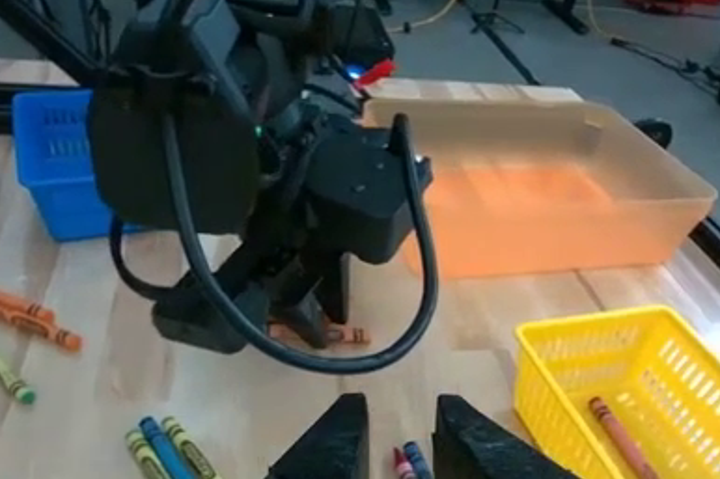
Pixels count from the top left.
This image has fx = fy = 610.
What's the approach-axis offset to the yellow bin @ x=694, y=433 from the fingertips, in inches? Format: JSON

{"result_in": 8.4}

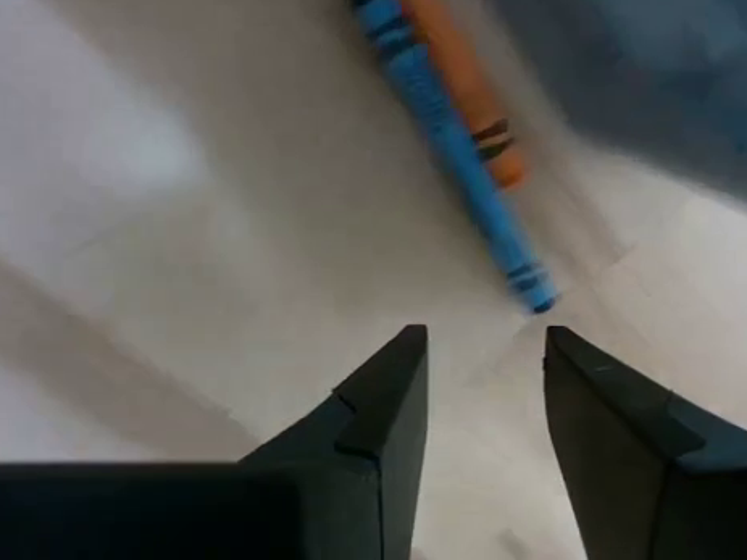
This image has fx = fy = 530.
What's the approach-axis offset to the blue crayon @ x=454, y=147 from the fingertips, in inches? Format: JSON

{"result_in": 0.9}

